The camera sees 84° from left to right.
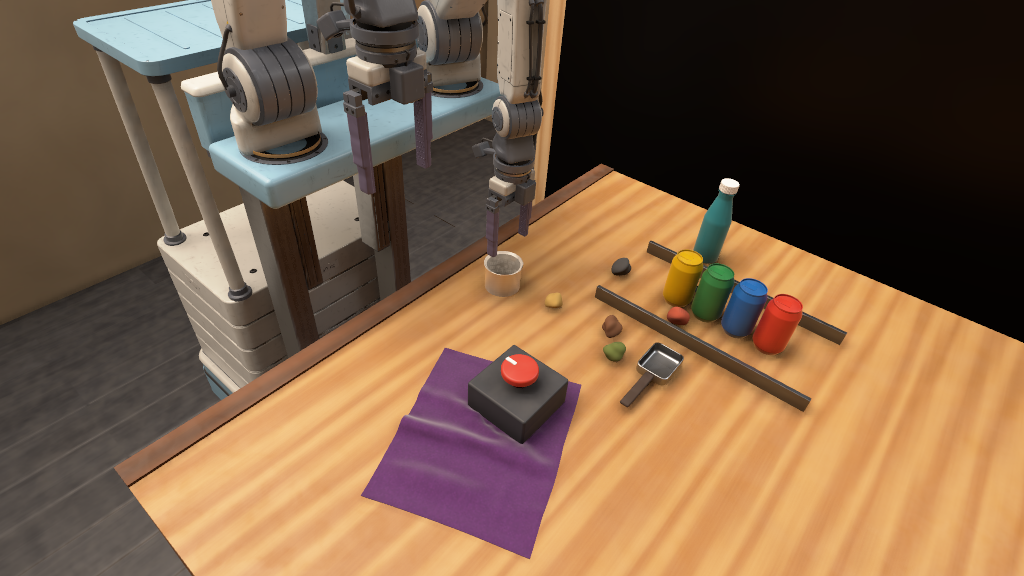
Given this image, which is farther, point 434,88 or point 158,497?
point 434,88

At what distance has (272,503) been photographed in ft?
2.430

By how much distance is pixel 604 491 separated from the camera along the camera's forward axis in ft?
2.563

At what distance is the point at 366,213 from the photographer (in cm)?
136.0

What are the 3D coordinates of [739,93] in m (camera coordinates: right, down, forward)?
(0.648, -0.554, 1.618)

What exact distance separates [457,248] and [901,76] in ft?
5.496

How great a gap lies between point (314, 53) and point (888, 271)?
5.120 ft

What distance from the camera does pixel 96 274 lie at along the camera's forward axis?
7.173 ft

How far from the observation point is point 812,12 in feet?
4.632

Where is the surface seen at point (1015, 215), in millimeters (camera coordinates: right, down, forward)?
(1190, -171, 1344)

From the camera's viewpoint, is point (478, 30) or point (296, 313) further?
point (296, 313)

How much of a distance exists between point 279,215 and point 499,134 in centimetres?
50.7

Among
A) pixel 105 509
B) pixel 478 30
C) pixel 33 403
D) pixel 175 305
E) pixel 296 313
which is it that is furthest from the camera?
pixel 175 305

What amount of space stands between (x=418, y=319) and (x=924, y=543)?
0.810 meters

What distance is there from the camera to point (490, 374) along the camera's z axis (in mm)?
857

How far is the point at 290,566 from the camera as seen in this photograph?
0.682m

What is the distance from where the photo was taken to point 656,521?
753 mm

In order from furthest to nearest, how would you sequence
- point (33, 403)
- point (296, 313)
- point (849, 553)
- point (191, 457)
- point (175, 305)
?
point (175, 305), point (33, 403), point (296, 313), point (191, 457), point (849, 553)

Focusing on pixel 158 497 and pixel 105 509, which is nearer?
pixel 158 497

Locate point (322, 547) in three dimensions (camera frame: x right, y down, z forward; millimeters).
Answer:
(-234, 320, 702)

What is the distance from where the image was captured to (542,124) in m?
2.197

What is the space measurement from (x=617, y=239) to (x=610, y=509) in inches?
24.92

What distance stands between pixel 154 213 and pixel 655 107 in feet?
6.381
